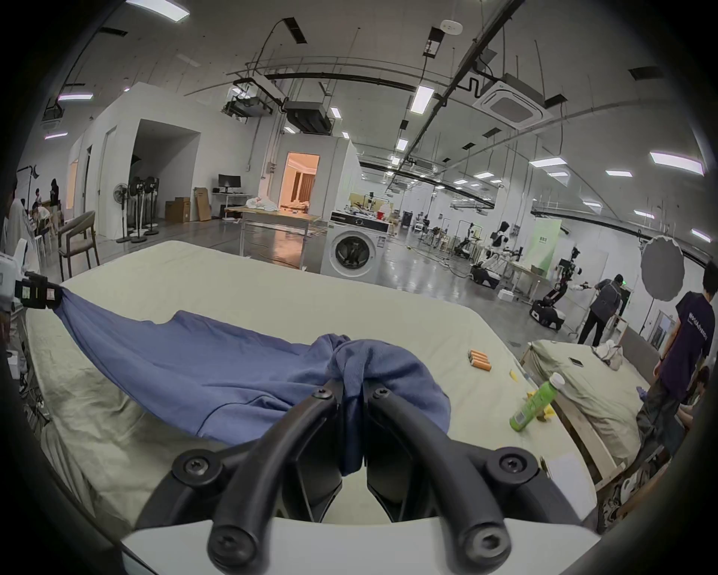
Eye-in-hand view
From this vantage point, how far off is the point at (189, 382)? Use m. Estimated at 0.32 metres.
From this vantage point, how far off is the point at (416, 190)? Use m. Estimated at 7.21 metres.
From this vantage point, how far off is the point at (429, 276)? Use m. Estimated at 3.97 metres.
From this vantage point, how far off is the point at (510, 337)? Use m. Estimated at 2.15 metres.
From this vantage point, how far off is the point at (253, 153)? Use m. Estimated at 5.16 metres.
From this vantage point, how far off is the point at (321, 239)? Use m. Estimated at 5.04 metres.
From the camera, how far is the point at (333, 213)? Use m. I'd estimate 1.96 metres.
Report the point-to-point distance between the point at (510, 337) and the point at (253, 153). Use m. About 7.60 metres.
